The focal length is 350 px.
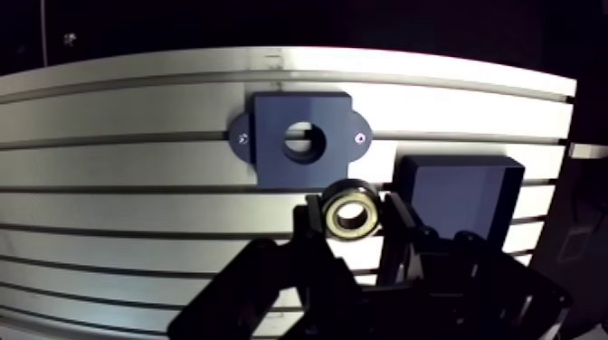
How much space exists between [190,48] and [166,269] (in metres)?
0.221

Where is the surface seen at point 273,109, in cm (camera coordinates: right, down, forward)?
(-1.3, -4.8, 25.9)

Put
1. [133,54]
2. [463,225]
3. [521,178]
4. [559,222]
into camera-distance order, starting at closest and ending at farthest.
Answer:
[133,54] < [521,178] < [463,225] < [559,222]

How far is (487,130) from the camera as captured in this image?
0.298 meters

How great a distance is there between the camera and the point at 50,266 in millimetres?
337

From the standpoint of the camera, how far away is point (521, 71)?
0.908 ft

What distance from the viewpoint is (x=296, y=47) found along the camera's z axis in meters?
0.264

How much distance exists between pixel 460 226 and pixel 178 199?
284mm

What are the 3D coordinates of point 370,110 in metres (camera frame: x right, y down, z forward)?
(0.067, -0.053, 0.287)

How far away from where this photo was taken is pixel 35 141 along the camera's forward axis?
28.3 centimetres

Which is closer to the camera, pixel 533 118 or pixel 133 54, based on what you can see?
pixel 133 54

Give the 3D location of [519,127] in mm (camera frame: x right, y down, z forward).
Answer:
(235, -48, 298)

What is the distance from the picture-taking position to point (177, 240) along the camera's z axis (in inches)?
12.84

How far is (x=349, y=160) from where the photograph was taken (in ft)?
0.916

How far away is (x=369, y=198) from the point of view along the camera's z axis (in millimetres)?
173

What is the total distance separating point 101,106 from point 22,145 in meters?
0.118

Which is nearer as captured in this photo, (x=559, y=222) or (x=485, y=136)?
(x=485, y=136)

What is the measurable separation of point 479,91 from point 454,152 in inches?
2.51

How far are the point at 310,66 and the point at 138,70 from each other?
143 millimetres

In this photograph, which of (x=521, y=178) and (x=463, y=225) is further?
(x=463, y=225)

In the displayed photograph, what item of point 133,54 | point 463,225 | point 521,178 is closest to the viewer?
point 133,54

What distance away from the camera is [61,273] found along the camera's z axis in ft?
1.112

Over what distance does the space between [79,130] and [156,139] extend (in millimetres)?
80
